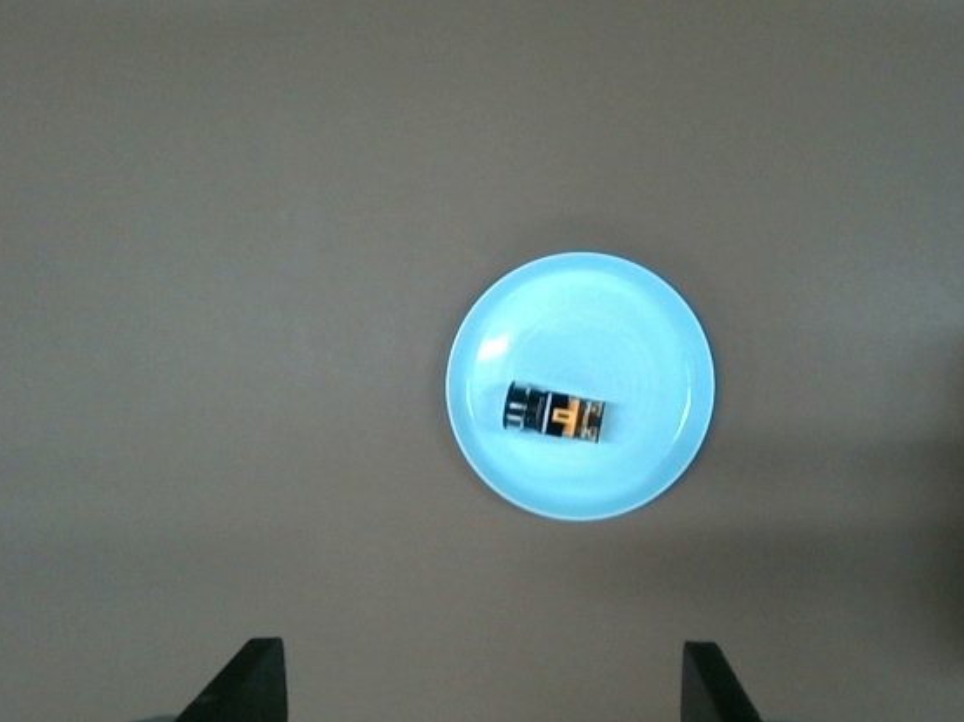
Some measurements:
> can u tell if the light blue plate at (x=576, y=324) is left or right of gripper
right
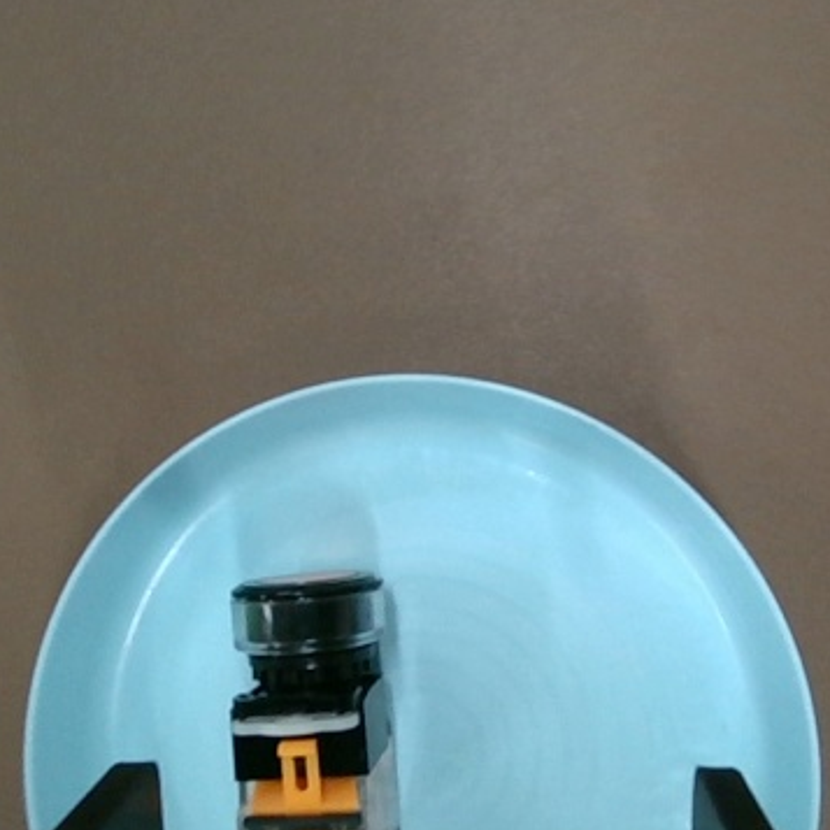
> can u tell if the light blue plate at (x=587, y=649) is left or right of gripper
right
